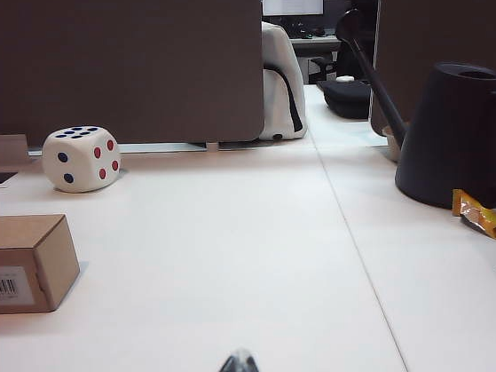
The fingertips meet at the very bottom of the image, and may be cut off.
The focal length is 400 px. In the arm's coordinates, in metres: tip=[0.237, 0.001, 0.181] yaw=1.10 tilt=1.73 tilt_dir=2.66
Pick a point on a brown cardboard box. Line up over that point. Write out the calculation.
Brown cardboard box: at (34, 263)
Where the gripper would land: below the picture
Error right in the picture ≈ -0.204 m
Error up in the picture ≈ 0.220 m
Picture right, in the arm's axes = (cos(yaw), sin(yaw)) = (cos(1.10), sin(1.10)) = (0.454, 0.891)
Picture up, in the arm's axes = (-sin(yaw), cos(yaw)) = (-0.891, 0.454)
Move = error right × picture right + error up × picture up = -0.204 × (0.454, 0.891) + 0.220 × (-0.891, 0.454) = (-0.289, -0.082) m
New position = tip + move = (0.237, 0.001) + (-0.289, -0.082) = (-0.052, -0.081) m
Distance to move = √((-0.289)² + (-0.082)²) = 0.300 m
Lined up to begin with (within 0.02 m)? 0.300 ≥ 0.02, so no
